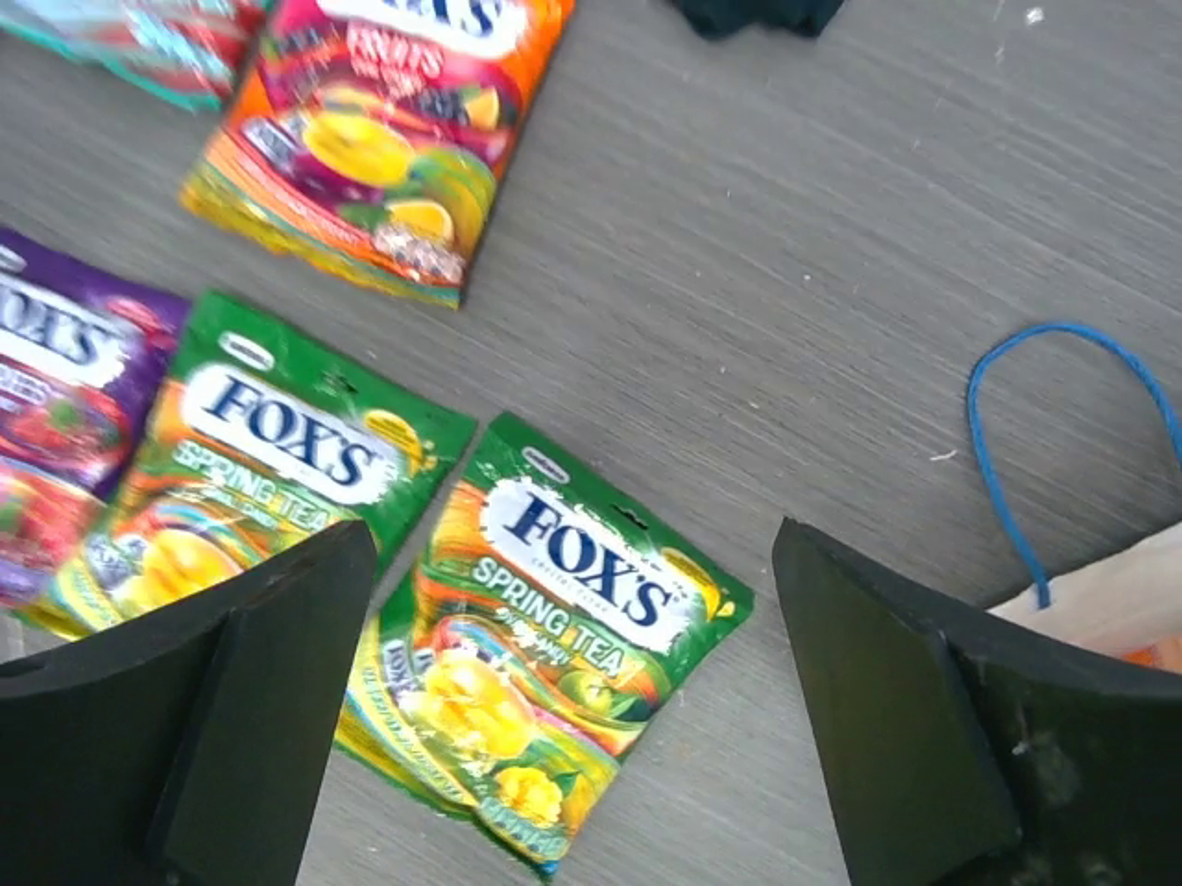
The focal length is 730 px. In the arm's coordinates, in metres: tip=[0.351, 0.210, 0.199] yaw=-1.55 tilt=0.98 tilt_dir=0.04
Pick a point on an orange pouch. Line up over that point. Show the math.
Orange pouch: at (377, 139)
Spot straight below the gripper: (588, 534)
Offset right in the picture ≈ -0.093 m
Offset up in the picture ≈ 0.175 m
Picture right, in the arm's axes = (cos(yaw), sin(yaw)) = (cos(-1.55), sin(-1.55)) = (0.021, -1.000)
Picture up, in the arm's axes = (-sin(yaw), cos(yaw)) = (1.000, 0.021)
Move = offset right × picture right + offset up × picture up = -0.093 × (0.021, -1.000) + 0.175 × (1.000, 0.021) = (0.173, 0.097) m
Goal = tip + move = (0.351, 0.210) + (0.173, 0.097) = (0.524, 0.307) m
Distance to move = √(0.173² + 0.097²) = 0.198 m
Lined up before the move (within 0.02 m)? 0.198 ≥ 0.02, so no
